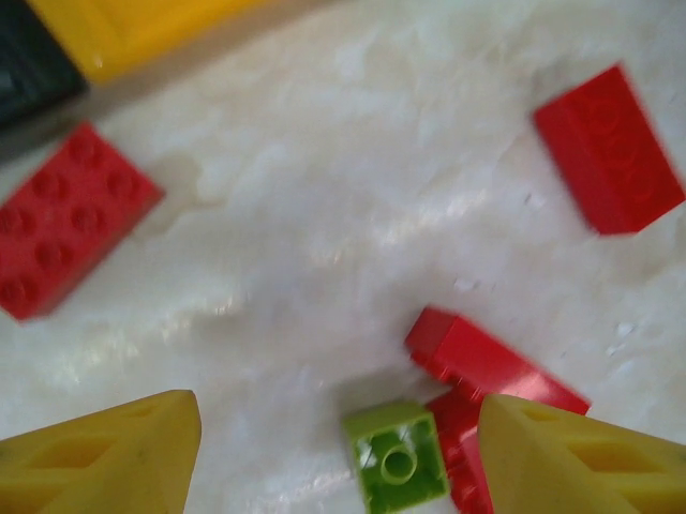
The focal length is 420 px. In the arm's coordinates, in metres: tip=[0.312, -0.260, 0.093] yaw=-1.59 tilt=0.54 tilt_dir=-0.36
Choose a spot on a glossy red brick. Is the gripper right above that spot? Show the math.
Glossy red brick: at (72, 211)
Going straight down, the gripper lands at: (300, 355)
Error right in the image ≈ -0.079 m
Error up in the image ≈ 0.052 m
Image right, in the arm's axes = (cos(yaw), sin(yaw)) = (cos(-1.59), sin(-1.59)) = (-0.019, -1.000)
Image up, in the arm's axes = (-sin(yaw), cos(yaw)) = (1.000, -0.019)
Move = error right × image right + error up × image up = -0.079 × (-0.019, -1.000) + 0.052 × (1.000, -0.019) = (0.054, 0.078) m
Target = tip + move = (0.312, -0.260) + (0.054, 0.078) = (0.366, -0.182) m
Distance to move = √(0.054² + 0.078²) = 0.095 m
Lined up (within 0.02 m)? 0.095 ≥ 0.02, so no
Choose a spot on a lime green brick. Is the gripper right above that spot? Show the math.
Lime green brick: at (391, 436)
Going straight down, the gripper lands at: (300, 355)
Error right in the image ≈ 0.032 m
Error up in the image ≈ -0.028 m
Image right, in the arm's axes = (cos(yaw), sin(yaw)) = (cos(-1.59), sin(-1.59)) = (-0.019, -1.000)
Image up, in the arm's axes = (-sin(yaw), cos(yaw)) = (1.000, -0.019)
Move = error right × image right + error up × image up = 0.032 × (-0.019, -1.000) + (-0.028) × (1.000, -0.019) = (-0.029, -0.031) m
Target = tip + move = (0.312, -0.260) + (-0.029, -0.031) = (0.283, -0.291) m
Distance to move = √((-0.029)² + (-0.031)²) = 0.042 m
Lined up (within 0.02 m)? 0.042 ≥ 0.02, so no
